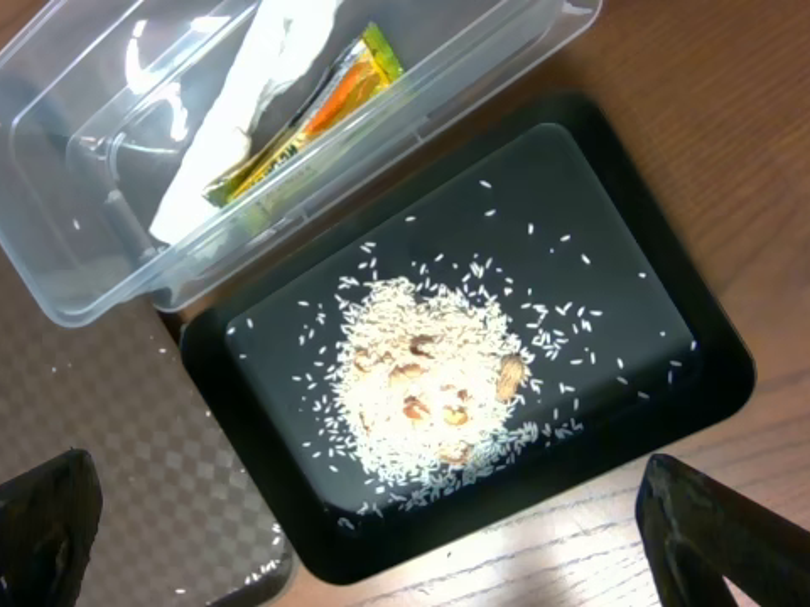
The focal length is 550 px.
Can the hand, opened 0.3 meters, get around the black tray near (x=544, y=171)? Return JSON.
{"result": true}
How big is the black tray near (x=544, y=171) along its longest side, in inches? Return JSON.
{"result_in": 11.1}
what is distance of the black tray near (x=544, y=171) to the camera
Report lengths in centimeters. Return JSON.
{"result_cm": 30.6}
